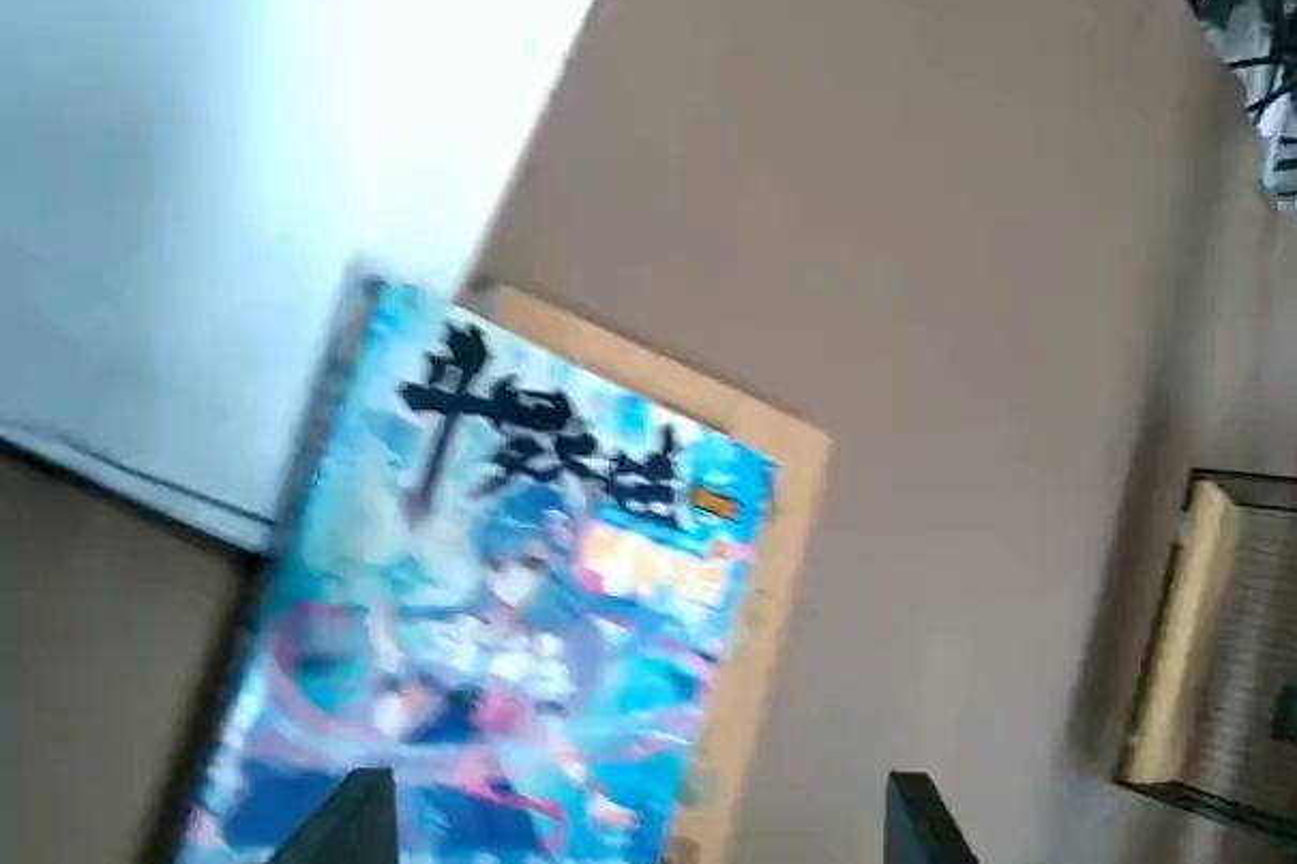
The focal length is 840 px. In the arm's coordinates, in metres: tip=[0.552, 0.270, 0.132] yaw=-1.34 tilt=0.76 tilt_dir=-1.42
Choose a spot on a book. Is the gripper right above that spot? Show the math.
Book: at (481, 684)
Spot straight below the gripper: (427, 656)
Offset right in the picture: about 0.016 m
Offset up in the picture: about -0.012 m
Picture right, in the arm's axes = (cos(yaw), sin(yaw)) = (cos(-1.34), sin(-1.34)) = (0.229, -0.973)
Picture up, in the arm's axes = (-sin(yaw), cos(yaw)) = (0.973, 0.229)
Move = offset right * picture right + offset up * picture up = 0.016 * (0.229, -0.973) + (-0.012) * (0.973, 0.229) = (-0.008, -0.018) m
Target = tip + move = (0.552, 0.270) + (-0.008, -0.018) = (0.544, 0.252) m
Length of the move = sqrt((-0.008)^2 + (-0.018)^2) = 0.01970 m
Lined up (within 0.02 m)? 0.01970 < 0.02, so yes
